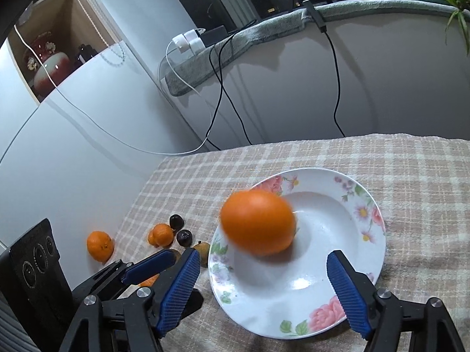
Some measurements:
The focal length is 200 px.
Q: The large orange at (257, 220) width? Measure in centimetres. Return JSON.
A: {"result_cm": 6.8}
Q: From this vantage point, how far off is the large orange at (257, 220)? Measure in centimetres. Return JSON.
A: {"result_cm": 17.4}
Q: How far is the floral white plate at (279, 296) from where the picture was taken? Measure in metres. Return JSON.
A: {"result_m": 0.179}
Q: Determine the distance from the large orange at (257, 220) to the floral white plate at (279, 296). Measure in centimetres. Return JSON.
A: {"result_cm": 7.8}
